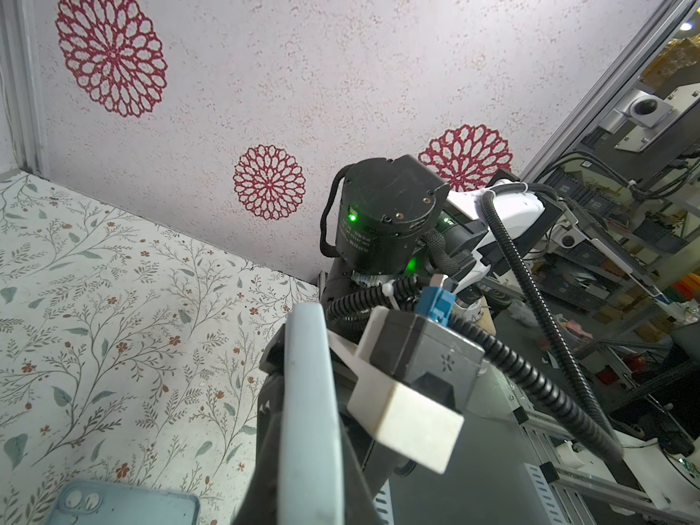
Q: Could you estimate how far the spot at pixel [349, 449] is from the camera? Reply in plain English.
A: About 2.9 inches.
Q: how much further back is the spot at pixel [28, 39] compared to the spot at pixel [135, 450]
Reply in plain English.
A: I'd say 5.3 inches.
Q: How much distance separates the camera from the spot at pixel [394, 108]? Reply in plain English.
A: About 23.7 inches.
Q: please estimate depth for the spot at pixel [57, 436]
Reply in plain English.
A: It's roughly 11.9 inches from the lens.
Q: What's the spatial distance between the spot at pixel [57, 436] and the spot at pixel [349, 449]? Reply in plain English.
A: Roughly 17.4 inches.
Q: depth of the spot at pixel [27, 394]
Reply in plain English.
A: Roughly 12.2 inches.
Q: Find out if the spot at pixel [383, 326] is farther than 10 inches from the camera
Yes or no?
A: no
